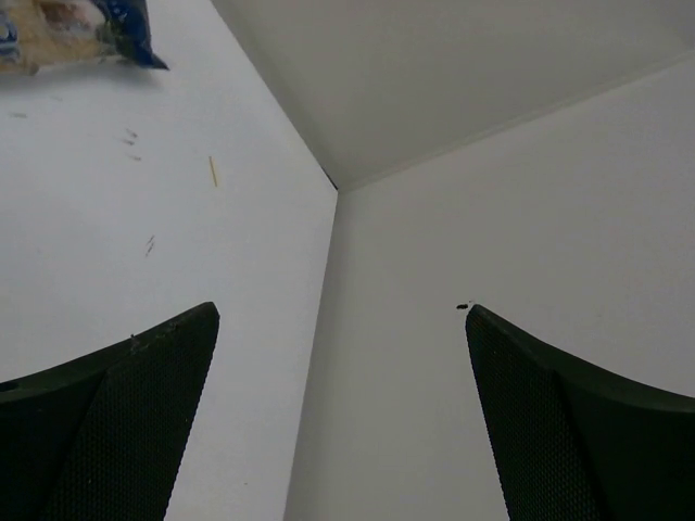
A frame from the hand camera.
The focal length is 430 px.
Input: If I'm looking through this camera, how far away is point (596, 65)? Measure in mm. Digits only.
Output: 574
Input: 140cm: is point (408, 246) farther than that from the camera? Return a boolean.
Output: false
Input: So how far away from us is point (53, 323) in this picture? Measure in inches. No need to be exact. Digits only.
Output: 10
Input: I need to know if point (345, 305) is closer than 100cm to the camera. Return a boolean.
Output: true
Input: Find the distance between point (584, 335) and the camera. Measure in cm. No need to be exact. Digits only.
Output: 39
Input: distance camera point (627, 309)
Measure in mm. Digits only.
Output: 392
